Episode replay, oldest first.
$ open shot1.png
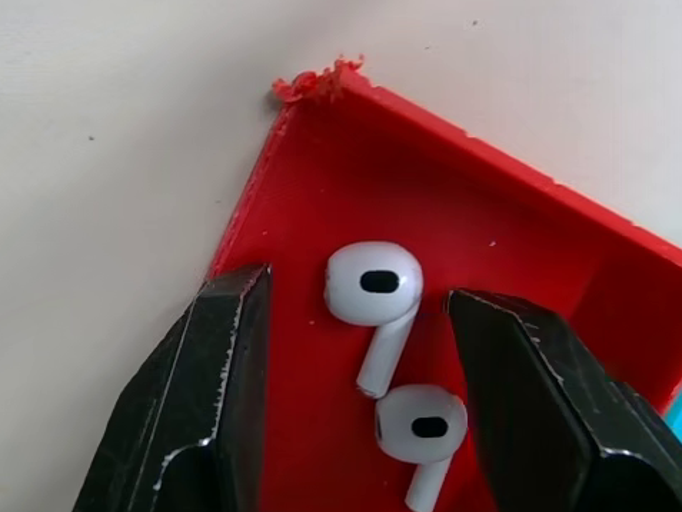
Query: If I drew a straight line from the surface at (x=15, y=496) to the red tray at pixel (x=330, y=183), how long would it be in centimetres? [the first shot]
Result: 8.2 cm
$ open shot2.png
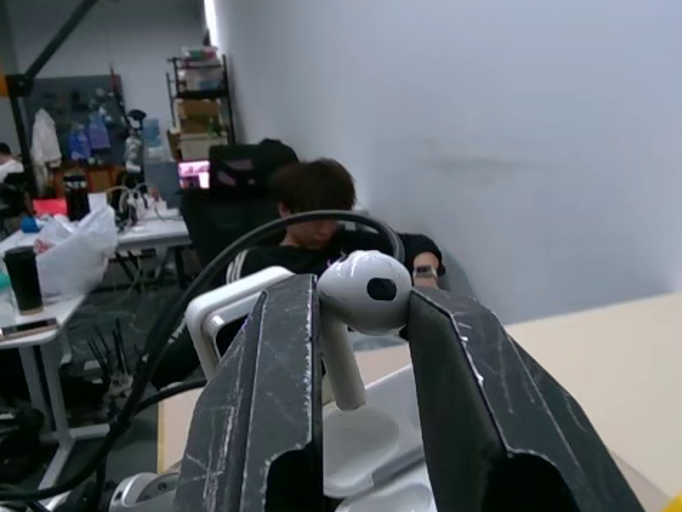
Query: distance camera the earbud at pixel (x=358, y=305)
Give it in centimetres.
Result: 9.8 cm
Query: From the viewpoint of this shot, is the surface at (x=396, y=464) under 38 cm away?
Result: yep
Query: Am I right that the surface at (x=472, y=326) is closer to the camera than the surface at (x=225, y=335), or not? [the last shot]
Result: yep
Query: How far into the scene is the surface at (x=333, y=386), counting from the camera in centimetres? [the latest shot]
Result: 12.4 cm
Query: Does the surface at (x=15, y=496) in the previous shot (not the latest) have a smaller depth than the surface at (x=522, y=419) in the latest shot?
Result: nope
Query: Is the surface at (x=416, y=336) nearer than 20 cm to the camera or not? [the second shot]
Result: yep
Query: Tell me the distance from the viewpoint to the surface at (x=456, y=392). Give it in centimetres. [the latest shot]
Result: 7.2 cm
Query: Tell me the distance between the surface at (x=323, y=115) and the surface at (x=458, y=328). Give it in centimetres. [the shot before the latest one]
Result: 4.4 cm
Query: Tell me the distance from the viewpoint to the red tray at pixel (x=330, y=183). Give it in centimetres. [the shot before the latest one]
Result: 9.8 cm
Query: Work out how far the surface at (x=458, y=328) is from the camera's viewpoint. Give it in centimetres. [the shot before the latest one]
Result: 10.1 cm
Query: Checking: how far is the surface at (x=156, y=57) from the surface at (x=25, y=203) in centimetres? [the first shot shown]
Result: 3.2 cm
